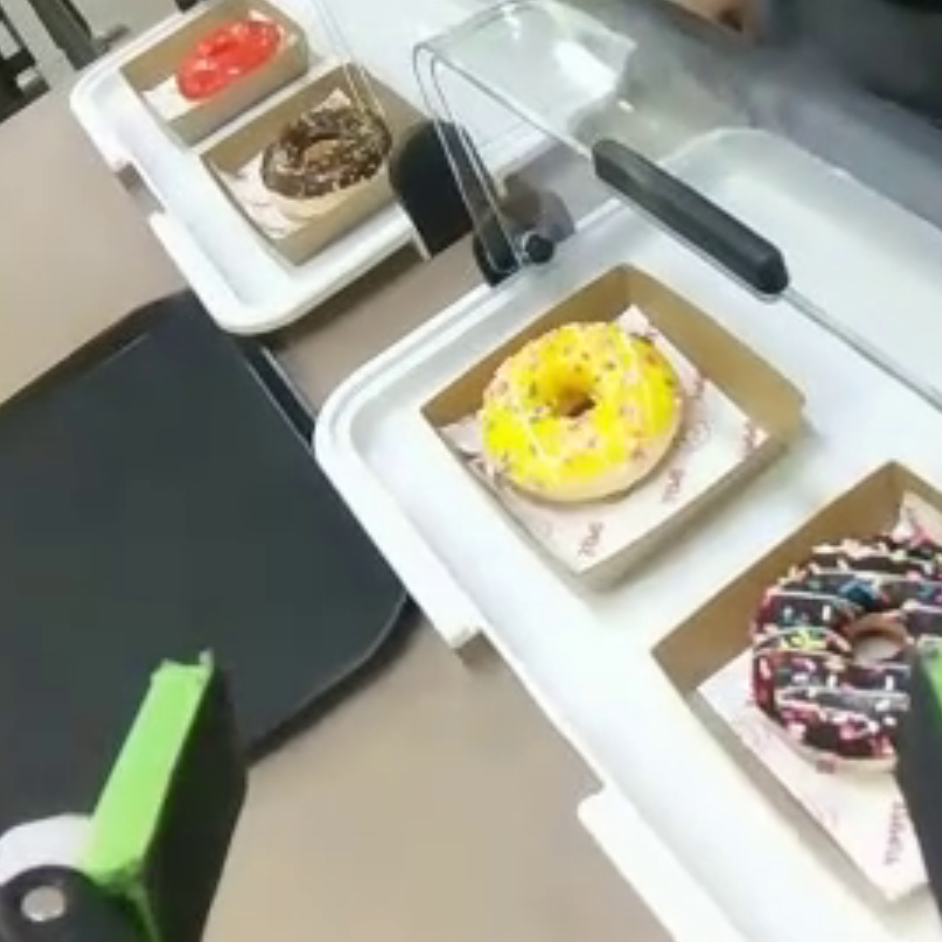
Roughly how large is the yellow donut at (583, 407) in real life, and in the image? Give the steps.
Physical span ≈ 9.0 cm
Opposite edges: (485, 413), (681, 413)
Span in pixels = 681 − 485 = 196 px
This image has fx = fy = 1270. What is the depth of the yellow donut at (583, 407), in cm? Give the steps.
Distance from the camera = focal length × physical span ÷ span in pixels = 1270 × 9.0 ÷ 196 = 58.3 cm
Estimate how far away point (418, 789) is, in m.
0.496
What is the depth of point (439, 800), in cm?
48.9
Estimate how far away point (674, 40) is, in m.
0.524
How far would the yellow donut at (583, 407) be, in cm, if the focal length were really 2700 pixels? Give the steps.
Distance from the camera = focal length × physical span ÷ span in pixels = 2700 × 9.0 ÷ 196 = 124.0 cm
